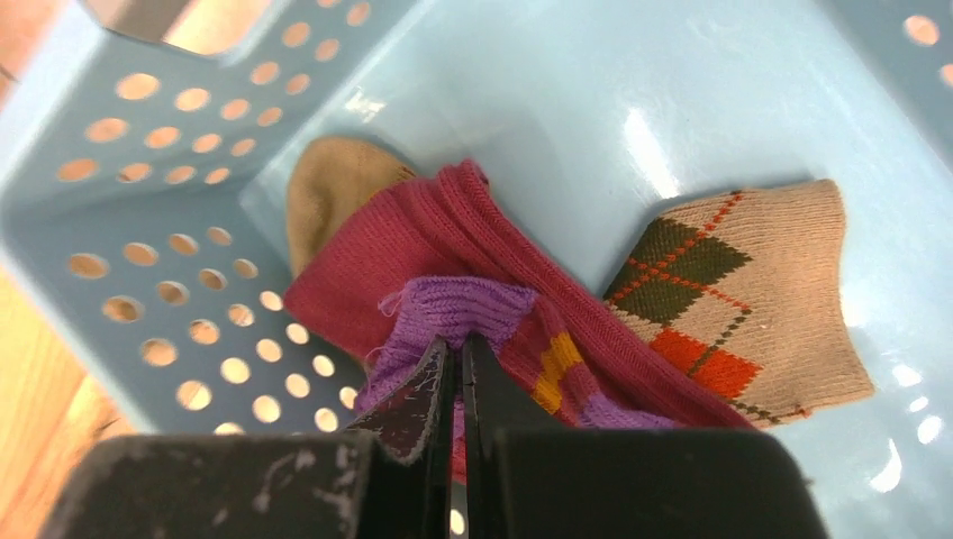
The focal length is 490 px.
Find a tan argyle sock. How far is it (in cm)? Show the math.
Position in the image: (723, 292)
Edge pixels: (714, 197), (751, 419)
Span in pixels = √((751 - 714)² + (419 - 197)²) = 225 px
Actual span ≈ 6.9 cm
Distance = focal length × actual span / span in pixels = 490 × 6.9 / 225 = 15.0 cm
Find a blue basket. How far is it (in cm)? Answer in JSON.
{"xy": [620, 106], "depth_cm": 15.4}
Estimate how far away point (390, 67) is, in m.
0.166
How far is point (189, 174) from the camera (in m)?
0.154
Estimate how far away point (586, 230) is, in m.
0.165
